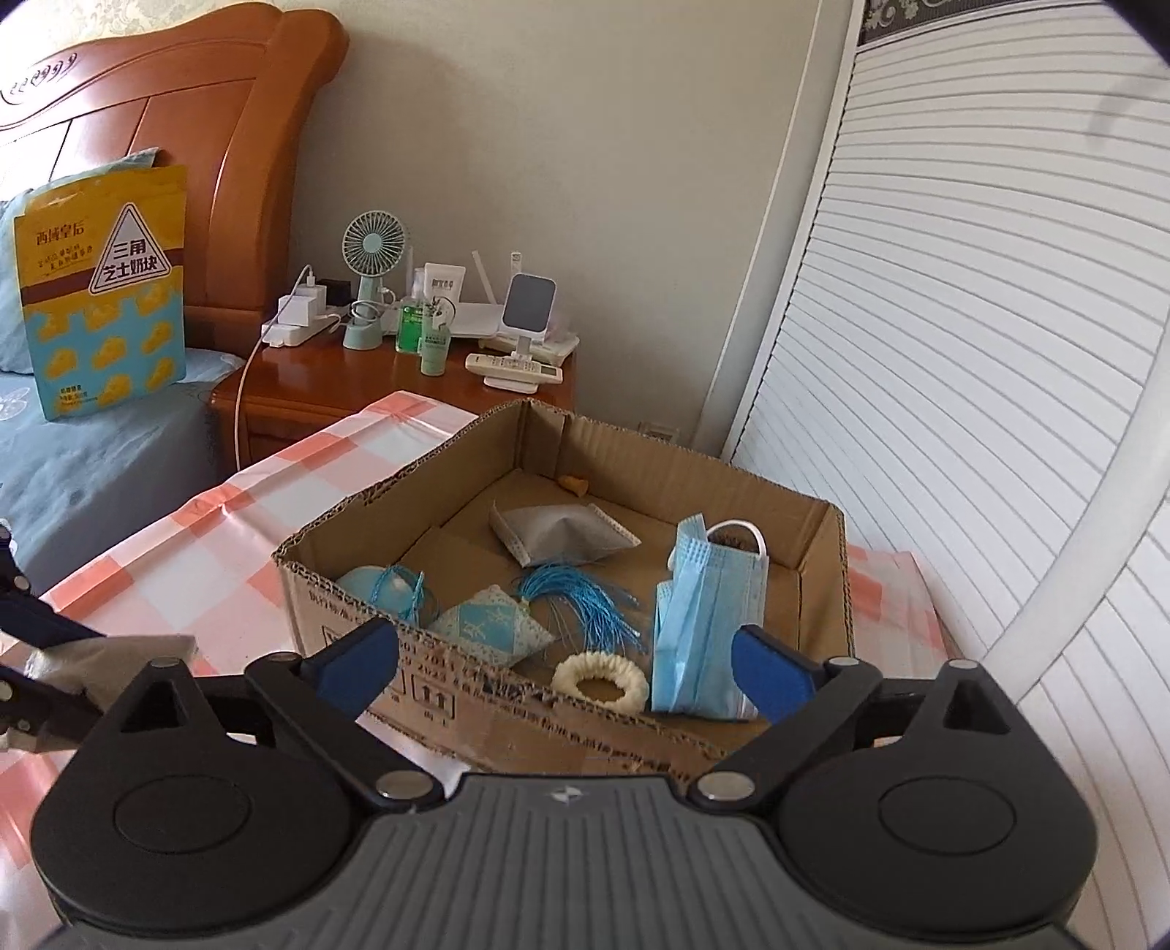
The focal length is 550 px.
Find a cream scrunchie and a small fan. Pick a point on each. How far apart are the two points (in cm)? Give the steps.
Cream scrunchie: pixel (611, 668), depth ~ 26.3 cm
Small fan: pixel (375, 235), depth ~ 69.8 cm
Offset in the image plane ~ 56.8 cm
Depth offset = 69.8 - 26.3 = 43.5 cm
Distance = sqrt(offset in the image plane**2 + depth offset**2) = sqrt(56.8**2 + 43.5**2) = 71.5 cm
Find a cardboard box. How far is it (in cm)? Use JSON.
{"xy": [502, 720], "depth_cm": 20.0}
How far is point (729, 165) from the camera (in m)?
0.787
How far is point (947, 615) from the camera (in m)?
0.404
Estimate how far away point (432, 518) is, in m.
0.343
